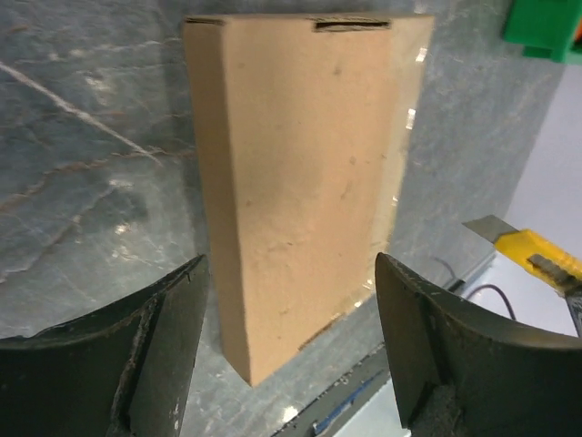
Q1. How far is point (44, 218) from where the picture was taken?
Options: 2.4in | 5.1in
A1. 5.1in

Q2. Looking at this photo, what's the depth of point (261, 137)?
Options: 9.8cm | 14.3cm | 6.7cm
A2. 14.3cm

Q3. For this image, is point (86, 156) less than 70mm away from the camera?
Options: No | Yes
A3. No

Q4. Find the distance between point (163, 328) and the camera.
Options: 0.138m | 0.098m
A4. 0.098m

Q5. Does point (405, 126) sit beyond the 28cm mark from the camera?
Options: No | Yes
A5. No

